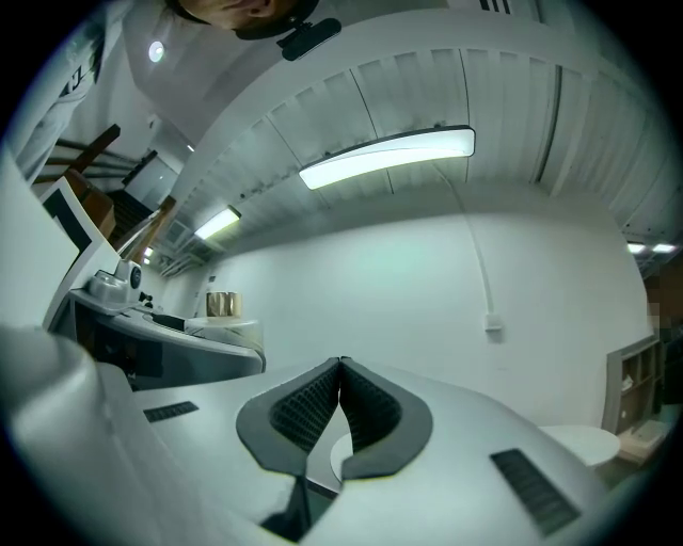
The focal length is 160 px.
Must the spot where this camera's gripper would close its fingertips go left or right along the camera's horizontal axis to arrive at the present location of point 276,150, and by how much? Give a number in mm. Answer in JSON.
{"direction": "left", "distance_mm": 603}

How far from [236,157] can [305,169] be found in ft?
3.105

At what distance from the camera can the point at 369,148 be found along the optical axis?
2.838 ft

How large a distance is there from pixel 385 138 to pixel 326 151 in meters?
0.635

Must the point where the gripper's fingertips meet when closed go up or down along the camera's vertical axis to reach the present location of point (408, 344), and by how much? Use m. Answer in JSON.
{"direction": "down", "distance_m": 0.386}

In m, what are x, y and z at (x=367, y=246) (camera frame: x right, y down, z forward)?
(0.217, -0.232, 1.364)

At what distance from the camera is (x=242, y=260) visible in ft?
7.293

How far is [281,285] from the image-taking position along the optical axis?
160.7 cm

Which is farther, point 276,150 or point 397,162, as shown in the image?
point 276,150

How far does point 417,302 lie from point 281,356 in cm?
116.5

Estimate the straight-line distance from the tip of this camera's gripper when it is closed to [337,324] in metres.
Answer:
1.106

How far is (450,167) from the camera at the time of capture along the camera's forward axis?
45.66 inches

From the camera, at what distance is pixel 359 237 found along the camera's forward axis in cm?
145.5

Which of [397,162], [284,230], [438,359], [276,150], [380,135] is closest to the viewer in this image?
[438,359]

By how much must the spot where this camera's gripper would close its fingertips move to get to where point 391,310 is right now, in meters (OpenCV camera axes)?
(0.335, 0.197, 0.942)

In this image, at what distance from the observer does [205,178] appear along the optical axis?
4.838 feet

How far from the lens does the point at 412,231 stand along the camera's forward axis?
49.11 inches

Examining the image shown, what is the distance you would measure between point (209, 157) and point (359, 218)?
1.630 metres

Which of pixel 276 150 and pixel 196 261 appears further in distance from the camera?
pixel 196 261

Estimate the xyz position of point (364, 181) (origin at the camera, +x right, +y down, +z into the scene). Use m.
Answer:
(0.221, -0.926, 1.486)

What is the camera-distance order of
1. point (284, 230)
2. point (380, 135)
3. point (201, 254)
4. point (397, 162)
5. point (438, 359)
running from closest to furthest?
point (438, 359)
point (397, 162)
point (380, 135)
point (284, 230)
point (201, 254)

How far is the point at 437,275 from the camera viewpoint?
1.015 metres

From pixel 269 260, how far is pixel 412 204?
1713 mm

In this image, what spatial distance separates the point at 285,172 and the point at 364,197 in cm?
88.1

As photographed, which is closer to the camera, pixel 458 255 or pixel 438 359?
pixel 438 359

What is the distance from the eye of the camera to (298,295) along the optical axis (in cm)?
144.4

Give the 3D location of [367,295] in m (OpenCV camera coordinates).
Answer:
(0.185, 0.163, 1.169)
